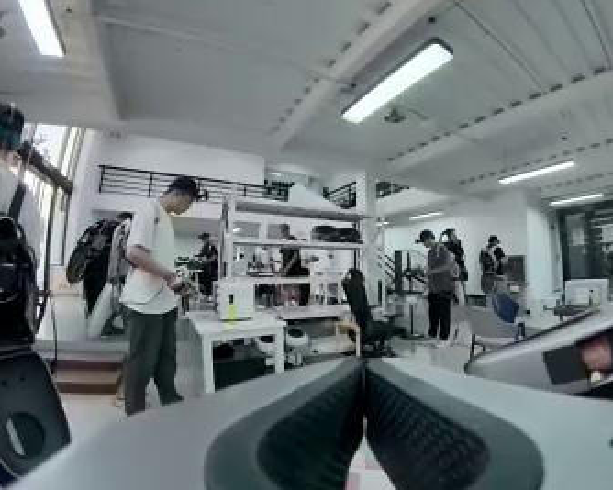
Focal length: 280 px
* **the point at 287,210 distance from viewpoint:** 3325 mm
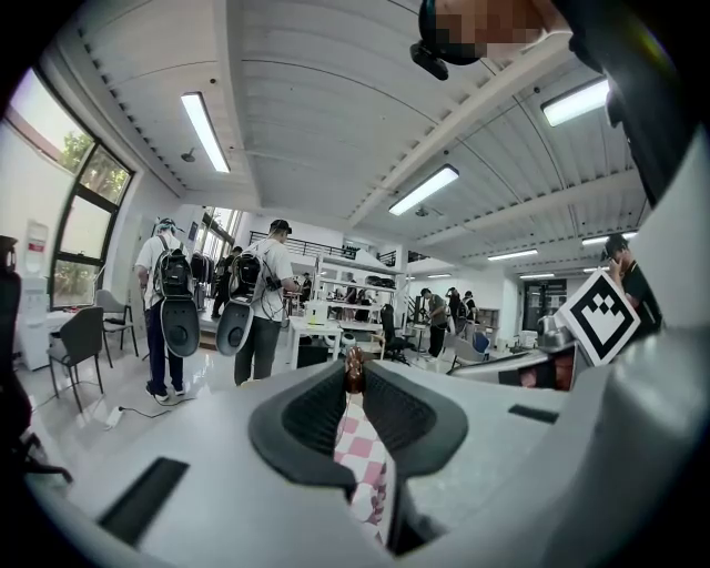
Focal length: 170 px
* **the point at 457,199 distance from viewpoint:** 2351 mm
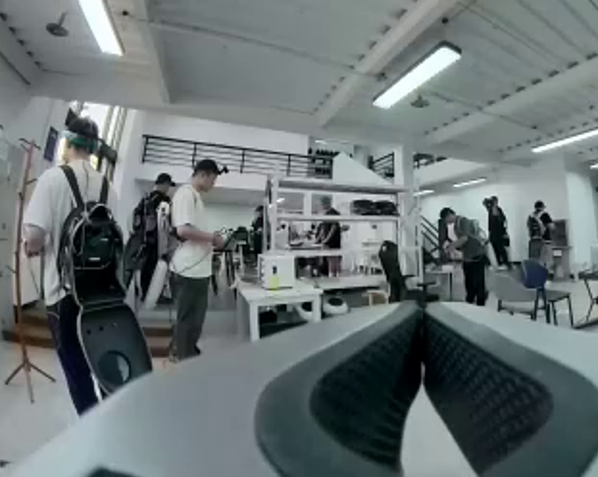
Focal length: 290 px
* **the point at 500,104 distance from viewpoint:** 2859 mm
